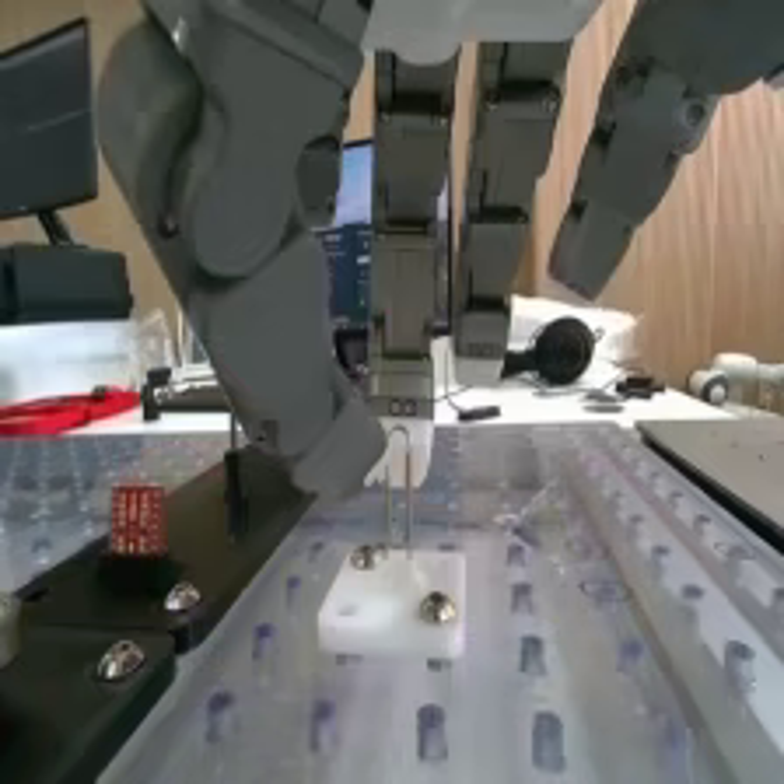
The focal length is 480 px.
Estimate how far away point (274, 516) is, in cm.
19.7
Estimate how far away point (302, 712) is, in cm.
10.8
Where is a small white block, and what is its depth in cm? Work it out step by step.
Location: (372, 610)
Edge pixels: (324, 599), (464, 606)
Size in pixels = sqrt((464 - 324)^2 + (606 - 599)^2) = 140 px
Physical size: about 3.9 cm
Distance = focal length * physical size / size in pixels = 480 * 3.9 / 140 = 13.4 cm
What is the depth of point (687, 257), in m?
2.298
